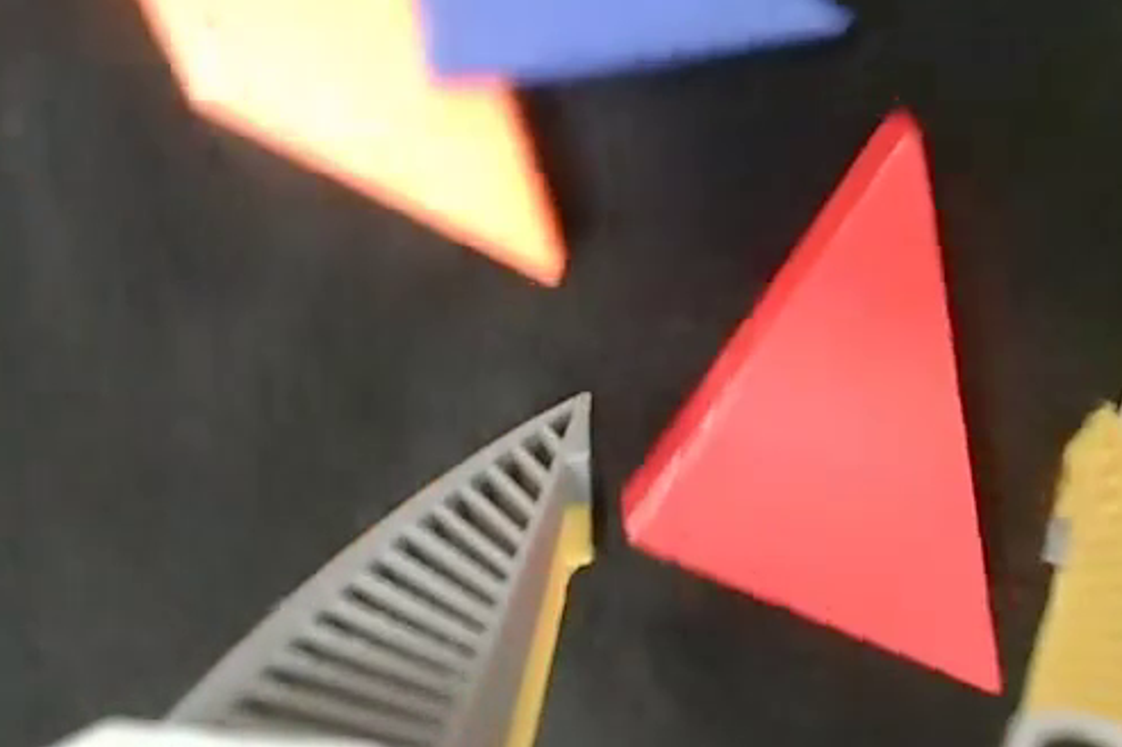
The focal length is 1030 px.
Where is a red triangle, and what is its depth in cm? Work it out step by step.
Pixel: (809, 486)
Edge pixels: (657, 442), (959, 400)
Span in pixels = √((959 - 657)² + (442 - 400)²) = 305 px
True span ≈ 4.2 cm
Depth = focal length × true span / span in pixels = 1030 × 4.2 / 305 = 14.2 cm
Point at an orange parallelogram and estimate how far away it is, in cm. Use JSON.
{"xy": [278, 10], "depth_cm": 11.5}
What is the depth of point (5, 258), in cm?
14.1
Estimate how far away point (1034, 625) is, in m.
0.165
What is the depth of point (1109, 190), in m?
0.133
